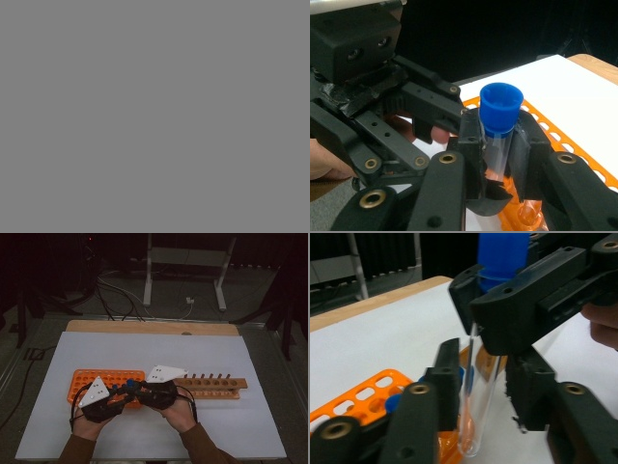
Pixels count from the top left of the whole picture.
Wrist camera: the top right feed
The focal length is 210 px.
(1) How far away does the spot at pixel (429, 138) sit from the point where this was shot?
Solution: 17.8 centimetres
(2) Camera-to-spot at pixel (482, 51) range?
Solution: 117.1 centimetres
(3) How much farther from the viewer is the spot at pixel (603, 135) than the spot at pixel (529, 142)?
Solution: 24.6 centimetres
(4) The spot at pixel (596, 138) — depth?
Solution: 31.5 centimetres
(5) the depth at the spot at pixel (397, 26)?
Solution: 14.3 centimetres
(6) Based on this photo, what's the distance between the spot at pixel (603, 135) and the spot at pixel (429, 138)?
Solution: 28.5 centimetres
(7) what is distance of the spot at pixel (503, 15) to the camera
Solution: 112.6 centimetres
